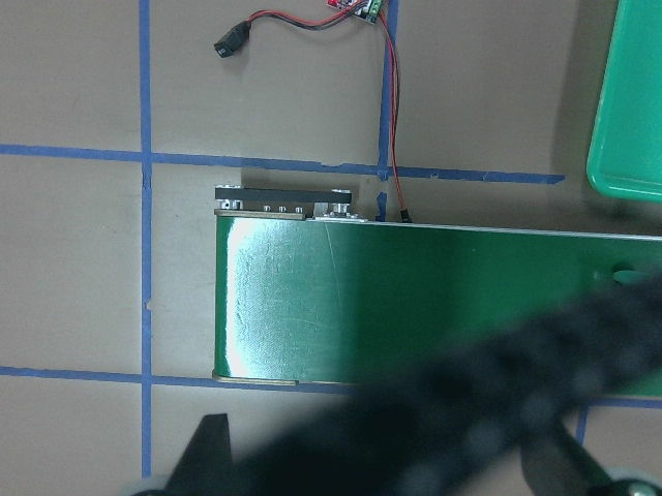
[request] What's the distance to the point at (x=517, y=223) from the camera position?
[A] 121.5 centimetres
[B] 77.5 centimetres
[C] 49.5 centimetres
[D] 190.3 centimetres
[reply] [C] 49.5 centimetres
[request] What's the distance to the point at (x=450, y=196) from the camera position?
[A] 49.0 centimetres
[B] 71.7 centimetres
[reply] [A] 49.0 centimetres
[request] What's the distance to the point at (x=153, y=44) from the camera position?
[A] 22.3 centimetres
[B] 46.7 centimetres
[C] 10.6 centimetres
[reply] [B] 46.7 centimetres
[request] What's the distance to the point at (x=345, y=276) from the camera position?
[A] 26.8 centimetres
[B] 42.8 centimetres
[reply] [B] 42.8 centimetres
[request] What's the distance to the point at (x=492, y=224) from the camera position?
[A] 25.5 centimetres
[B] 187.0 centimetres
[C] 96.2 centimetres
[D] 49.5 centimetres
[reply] [D] 49.5 centimetres
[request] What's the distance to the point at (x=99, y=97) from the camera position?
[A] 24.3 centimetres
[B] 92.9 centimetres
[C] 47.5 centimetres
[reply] [C] 47.5 centimetres
